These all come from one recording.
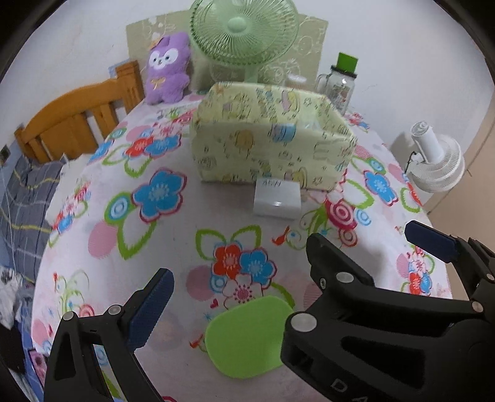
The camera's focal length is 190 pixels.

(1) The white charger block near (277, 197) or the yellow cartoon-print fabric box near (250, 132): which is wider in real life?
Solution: The yellow cartoon-print fabric box.
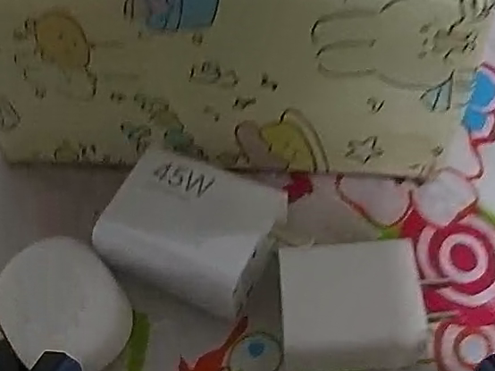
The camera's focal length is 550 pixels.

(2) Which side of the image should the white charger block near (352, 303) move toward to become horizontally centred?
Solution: Left.
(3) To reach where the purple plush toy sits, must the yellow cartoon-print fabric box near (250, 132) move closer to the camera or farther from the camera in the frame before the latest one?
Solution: Farther.
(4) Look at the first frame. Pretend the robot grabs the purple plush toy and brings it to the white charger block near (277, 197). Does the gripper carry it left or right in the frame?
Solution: Right.
